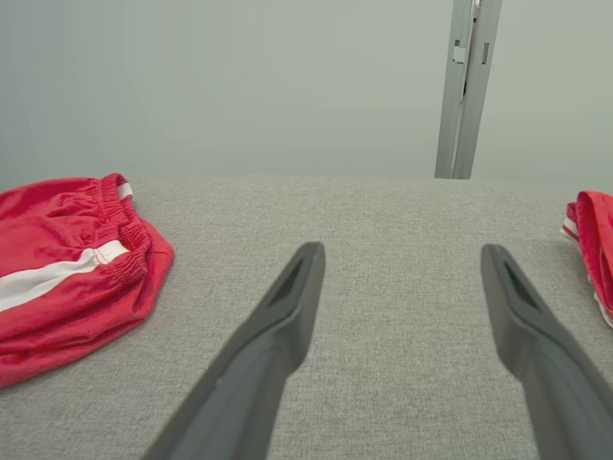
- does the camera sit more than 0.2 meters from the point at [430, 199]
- yes
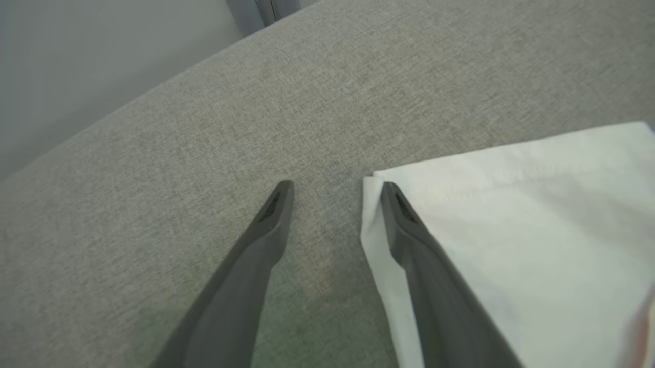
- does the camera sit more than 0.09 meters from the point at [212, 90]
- yes
